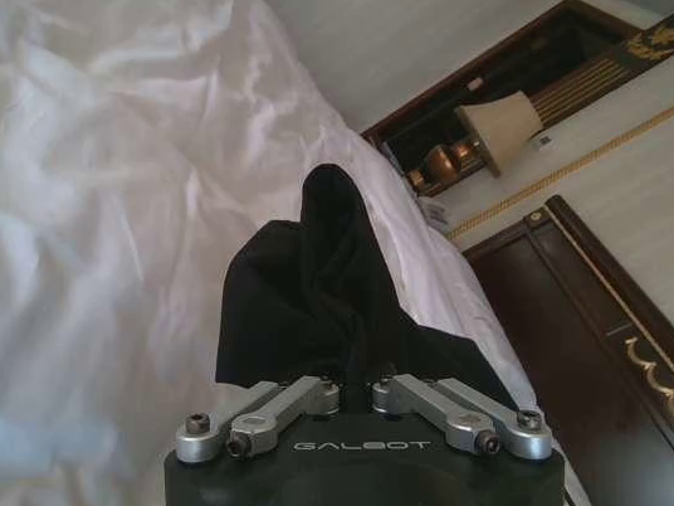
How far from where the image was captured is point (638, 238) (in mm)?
2055

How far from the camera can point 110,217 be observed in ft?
1.08

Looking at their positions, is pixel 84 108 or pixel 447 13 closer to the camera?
pixel 84 108

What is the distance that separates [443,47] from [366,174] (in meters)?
2.52

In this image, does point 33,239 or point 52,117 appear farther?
point 52,117

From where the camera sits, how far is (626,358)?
1778mm

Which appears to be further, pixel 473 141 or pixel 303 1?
pixel 303 1

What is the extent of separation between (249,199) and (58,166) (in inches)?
11.45

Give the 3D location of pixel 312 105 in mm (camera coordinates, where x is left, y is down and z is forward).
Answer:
(68, -404, 1358)

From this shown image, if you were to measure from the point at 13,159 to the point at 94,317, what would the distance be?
112mm

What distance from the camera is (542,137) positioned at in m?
2.74

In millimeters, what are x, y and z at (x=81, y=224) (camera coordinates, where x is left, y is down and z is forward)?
(160, -18, 304)

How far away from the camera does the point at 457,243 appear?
2607mm

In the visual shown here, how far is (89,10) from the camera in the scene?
48.6cm

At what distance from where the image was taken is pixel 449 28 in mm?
3496

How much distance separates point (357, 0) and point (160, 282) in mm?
3434

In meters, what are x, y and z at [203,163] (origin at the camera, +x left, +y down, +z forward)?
(0.144, -0.096, 0.528)

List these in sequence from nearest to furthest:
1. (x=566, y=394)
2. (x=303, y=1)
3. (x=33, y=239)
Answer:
1. (x=33, y=239)
2. (x=566, y=394)
3. (x=303, y=1)

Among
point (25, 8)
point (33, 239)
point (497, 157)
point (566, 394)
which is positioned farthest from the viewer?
point (497, 157)

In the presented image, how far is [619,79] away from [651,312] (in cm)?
146.5

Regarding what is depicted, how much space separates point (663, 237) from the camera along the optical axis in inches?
78.72

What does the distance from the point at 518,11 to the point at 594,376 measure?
272.6 centimetres

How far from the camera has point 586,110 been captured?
2678mm
